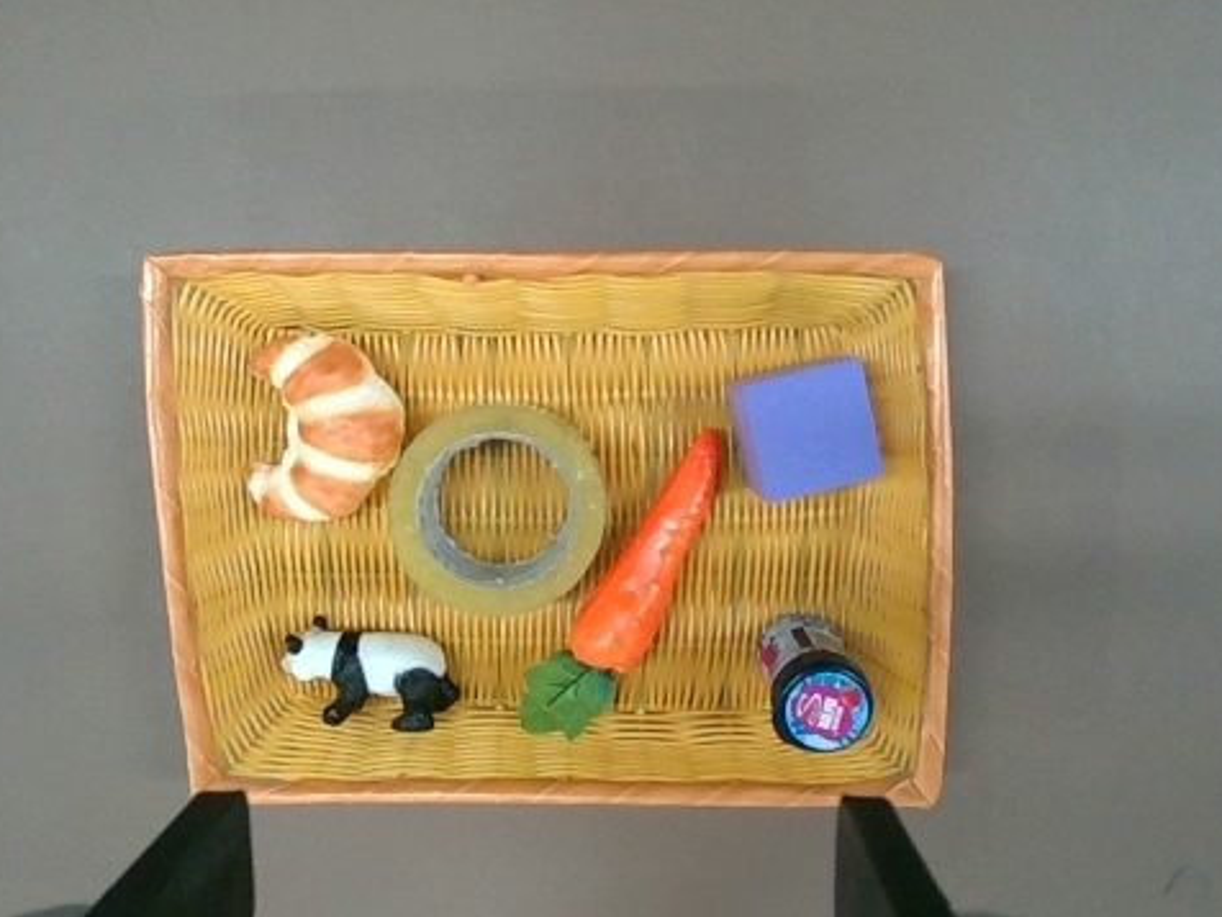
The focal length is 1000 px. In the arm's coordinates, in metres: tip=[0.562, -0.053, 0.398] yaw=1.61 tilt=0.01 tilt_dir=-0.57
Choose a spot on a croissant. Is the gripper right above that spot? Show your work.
Croissant: pixel (345, 414)
Going straight down, the gripper lands at: (590, 536)
Offset right in the picture ≈ -0.123 m
Offset up in the picture ≈ 0.066 m
Picture right, in the arm's axes = (cos(yaw), sin(yaw)) = (cos(1.61), sin(1.61)) = (-0.039, 0.999)
Picture up, in the arm's axes = (-sin(yaw), cos(yaw)) = (-0.999, -0.039)
Move = offset right · picture right + offset up · picture up = -0.123 · (-0.039, 0.999) + 0.066 · (-0.999, -0.039) = (-0.061, -0.125) m
New position = tip + move = (0.562, -0.053) + (-0.061, -0.125) = (0.501, -0.178) m
Distance to move = √((-0.061)² + (-0.125)²) = 0.139 m
Lined up (within 0.02 m)? 0.139 ≥ 0.02, so no
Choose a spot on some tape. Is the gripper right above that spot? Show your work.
Tape: pixel (476, 584)
Going straight down, the gripper lands at: (590, 536)
Offset right in the picture ≈ -0.059 m
Offset up in the picture ≈ -0.024 m
Picture right, in the arm's axes = (cos(yaw), sin(yaw)) = (cos(1.61), sin(1.61)) = (-0.039, 0.999)
Picture up, in the arm's axes = (-sin(yaw), cos(yaw)) = (-0.999, -0.039)
Move = offset right · picture right + offset up · picture up = -0.059 · (-0.039, 0.999) + (-0.024) · (-0.999, -0.039) = (0.026, -0.058) m
New position = tip + move = (0.562, -0.053) + (0.026, -0.058) = (0.588, -0.111) m
Distance to move = √(0.026² + (-0.058)²) = 0.064 m
Lined up (within 0.02 m)? 0.064 ≥ 0.02, so no
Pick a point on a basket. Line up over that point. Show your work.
Basket: pixel (625, 345)
Going straight down, the gripper lands at: (590, 536)
Offset right in the picture ≈ 0.021 m
Offset up in the picture ≈ 0.099 m
Picture right, in the arm's axes = (cos(yaw), sin(yaw)) = (cos(1.61), sin(1.61)) = (-0.039, 0.999)
Picture up, in the arm's axes = (-sin(yaw), cos(yaw)) = (-0.999, -0.039)
Move = offset right · picture right + offset up · picture up = 0.021 · (-0.039, 0.999) + 0.099 · (-0.999, -0.039) = (-0.100, 0.017) m
New position = tip + move = (0.562, -0.053) + (-0.100, 0.017) = (0.462, -0.036) m
Distance to move = √((-0.100)² + 0.017²) = 0.101 m
Already lined up (within 0.02 m)? 0.101 ≥ 0.02, so no
